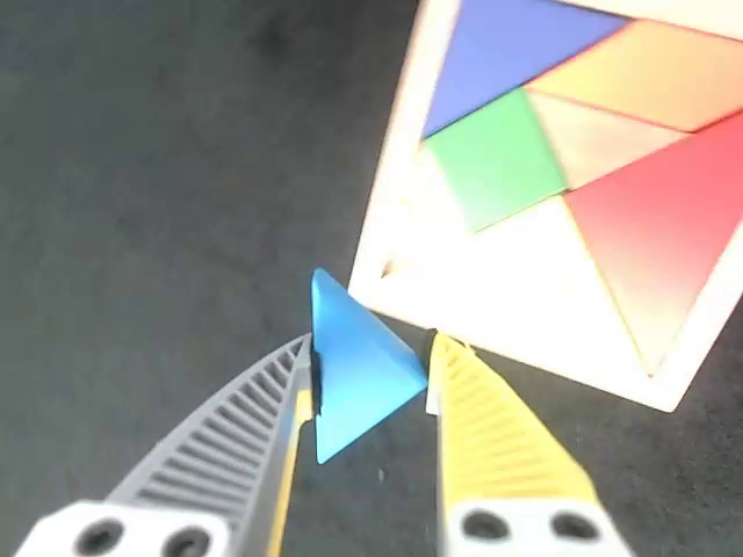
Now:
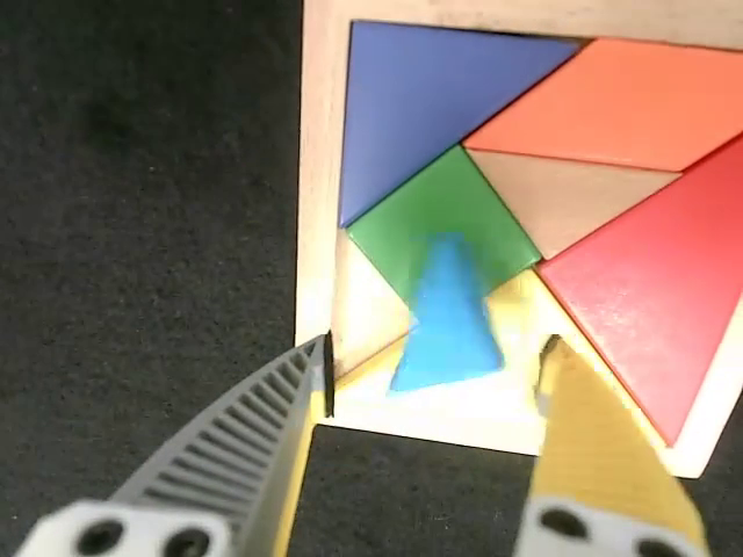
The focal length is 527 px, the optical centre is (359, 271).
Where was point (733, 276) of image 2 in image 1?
[726, 223]
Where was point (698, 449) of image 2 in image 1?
[678, 380]
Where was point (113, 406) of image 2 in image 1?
[212, 258]
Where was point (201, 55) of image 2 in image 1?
out of view
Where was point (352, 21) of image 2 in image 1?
out of view
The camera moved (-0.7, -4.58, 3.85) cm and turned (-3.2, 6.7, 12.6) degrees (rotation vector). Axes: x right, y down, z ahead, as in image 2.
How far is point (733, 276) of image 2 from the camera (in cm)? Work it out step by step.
Same point in image 1: (726, 223)
Lens distortion: small
Corrected for the turn = (726, 223) rotated by (3.2, -6.7, -12.6) degrees = (624, 130)
Disparity in y = 130 - 276 = -146 px
Pixels from centre = 130 - 271 = -141 px
Depth = (focal length × move down - pixels from centre × move ahead) / disparity = (527 × (-4.58) - (-141) × 3.85) / (-146) = (-2413.66 - (-542.85)) / (-146) = -1870.81 / (-146) = 12.8 cm
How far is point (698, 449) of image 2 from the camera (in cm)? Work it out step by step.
Same point in image 1: (678, 380)
Lens distortion: small
Corrected for the turn = (678, 380) rotated by (3.2, -6.7, -12.6) degrees = (609, 284)
Disparity in y = 284 - 449 = -165 px
Pixels from centre = 284 - 271 = 13 px
Depth = (focal length × move down - pixels from centre × move ahead) / disparity = (527 × (-4.58) - 13 × 3.85) / (-165) = (-2413.66 - 50.05) / (-165) = -2463.71 / (-165) = 14.9 cm
